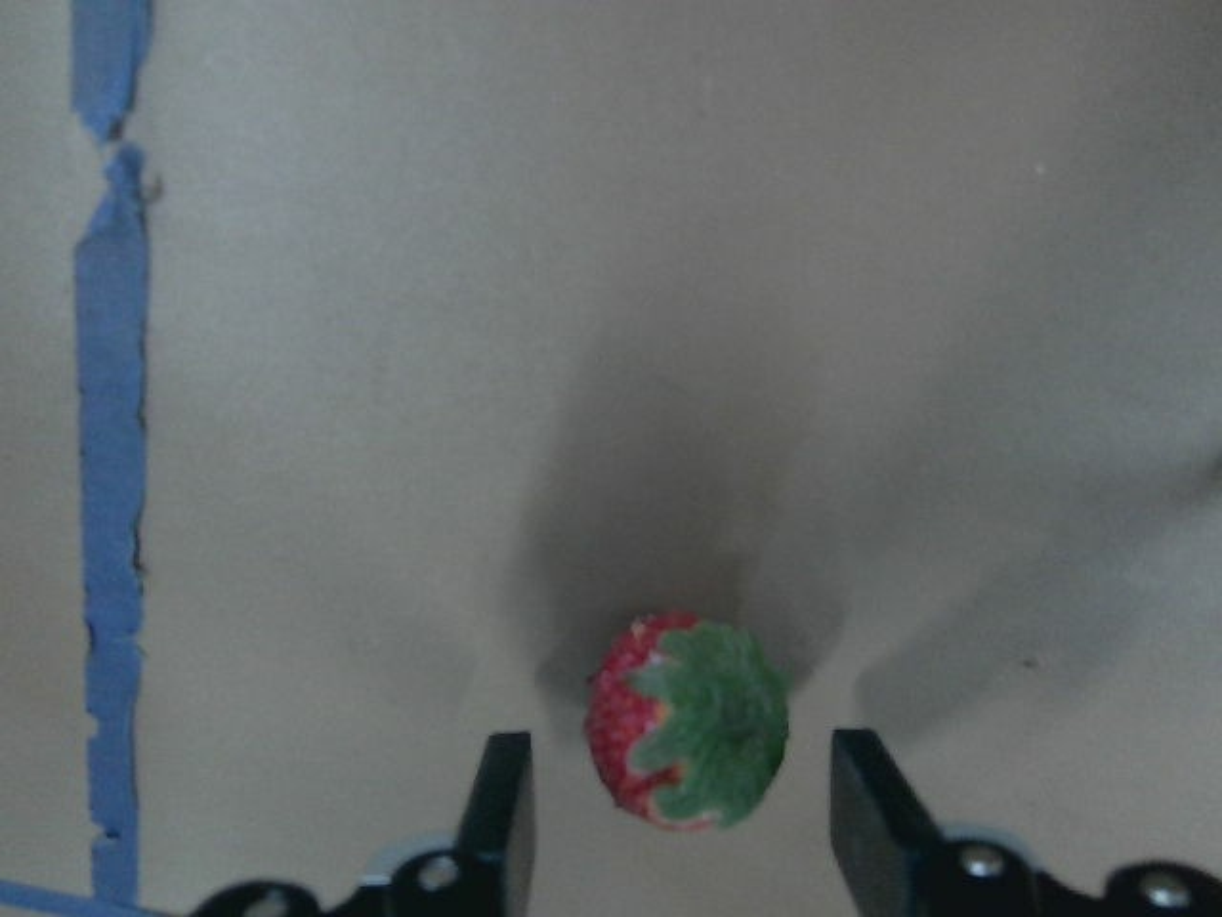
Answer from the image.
is the strawberry thinner than 6 cm across
True or false?
=> True
